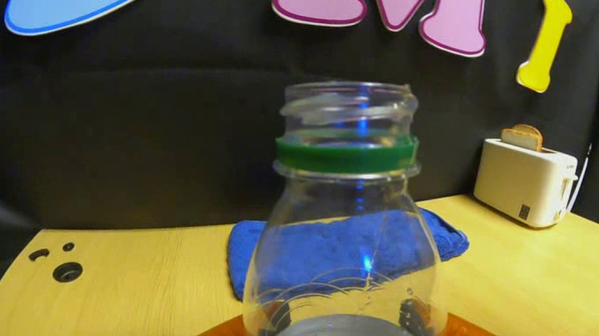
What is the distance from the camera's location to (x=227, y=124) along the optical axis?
0.352 meters

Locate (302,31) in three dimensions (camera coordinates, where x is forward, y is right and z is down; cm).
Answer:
(31.4, -0.4, -18.8)

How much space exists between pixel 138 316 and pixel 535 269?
48.2cm

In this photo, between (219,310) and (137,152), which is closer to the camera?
(219,310)

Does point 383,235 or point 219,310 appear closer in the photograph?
point 383,235

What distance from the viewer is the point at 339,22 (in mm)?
308

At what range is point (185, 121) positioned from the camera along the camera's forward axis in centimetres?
33.7

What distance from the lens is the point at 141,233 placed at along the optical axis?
1.218ft

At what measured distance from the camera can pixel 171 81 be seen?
31.0cm

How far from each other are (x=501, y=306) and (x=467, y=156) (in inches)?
13.45

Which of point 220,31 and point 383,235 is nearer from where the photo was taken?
point 383,235

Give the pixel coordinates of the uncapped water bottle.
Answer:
(343,268)

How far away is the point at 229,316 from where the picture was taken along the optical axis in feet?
0.769

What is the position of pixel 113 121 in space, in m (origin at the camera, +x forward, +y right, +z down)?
(0.311, -0.248, -0.068)

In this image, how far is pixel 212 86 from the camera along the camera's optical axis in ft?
1.069

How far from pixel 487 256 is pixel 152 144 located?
48.5 cm

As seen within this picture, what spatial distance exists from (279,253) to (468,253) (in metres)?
0.363

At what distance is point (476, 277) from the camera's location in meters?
0.273
